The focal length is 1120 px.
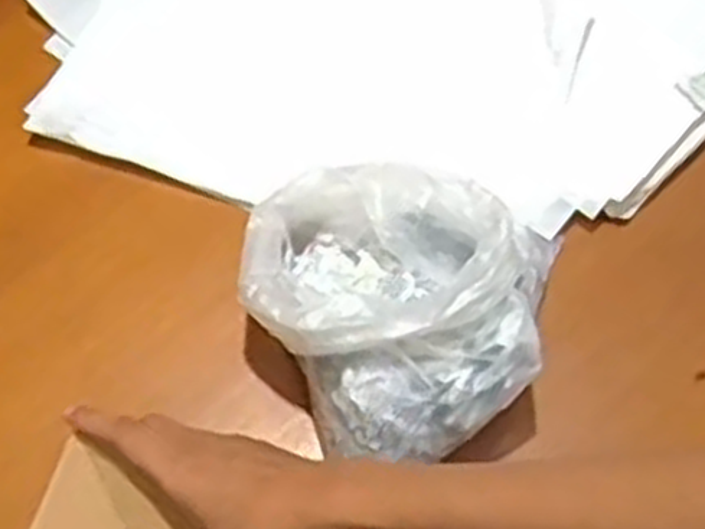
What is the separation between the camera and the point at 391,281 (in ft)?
2.36

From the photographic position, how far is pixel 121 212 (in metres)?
0.77

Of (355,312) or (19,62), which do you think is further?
(19,62)

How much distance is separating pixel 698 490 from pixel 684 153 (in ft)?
1.25

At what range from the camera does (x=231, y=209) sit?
2.543 ft

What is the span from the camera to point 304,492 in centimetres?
53.9

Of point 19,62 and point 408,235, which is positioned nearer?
point 408,235

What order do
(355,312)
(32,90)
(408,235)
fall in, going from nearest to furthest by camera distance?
1. (355,312)
2. (408,235)
3. (32,90)

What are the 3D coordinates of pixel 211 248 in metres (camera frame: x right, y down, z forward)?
(-0.096, -0.011, 0.763)

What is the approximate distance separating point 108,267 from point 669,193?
389 mm

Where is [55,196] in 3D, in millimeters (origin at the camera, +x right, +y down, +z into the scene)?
(-206, -47, 776)

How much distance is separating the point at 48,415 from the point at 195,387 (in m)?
0.10

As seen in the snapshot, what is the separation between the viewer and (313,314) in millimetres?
654

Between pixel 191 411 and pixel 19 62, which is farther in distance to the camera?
pixel 19 62

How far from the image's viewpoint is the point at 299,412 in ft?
2.33

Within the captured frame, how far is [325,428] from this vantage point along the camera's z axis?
69.5 centimetres

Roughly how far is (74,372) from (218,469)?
0.21 meters

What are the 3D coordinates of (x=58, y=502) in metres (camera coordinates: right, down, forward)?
(-0.155, 0.126, 0.590)

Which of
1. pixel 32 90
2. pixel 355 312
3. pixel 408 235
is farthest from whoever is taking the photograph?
pixel 32 90

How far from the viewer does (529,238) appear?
2.467 ft

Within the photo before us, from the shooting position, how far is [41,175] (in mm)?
782

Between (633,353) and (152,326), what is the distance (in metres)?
0.32

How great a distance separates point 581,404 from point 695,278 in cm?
12.7
